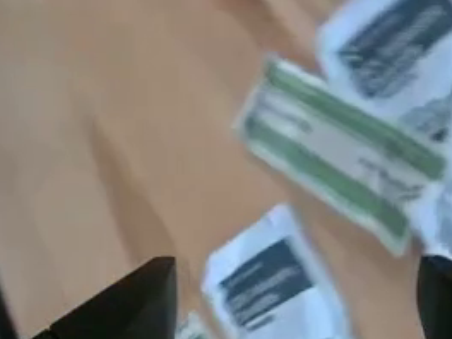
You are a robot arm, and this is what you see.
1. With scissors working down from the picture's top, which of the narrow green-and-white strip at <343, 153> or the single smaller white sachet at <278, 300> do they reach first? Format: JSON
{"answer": "the narrow green-and-white strip"}
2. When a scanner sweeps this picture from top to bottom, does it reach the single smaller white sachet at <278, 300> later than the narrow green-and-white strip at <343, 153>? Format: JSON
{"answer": "yes"}
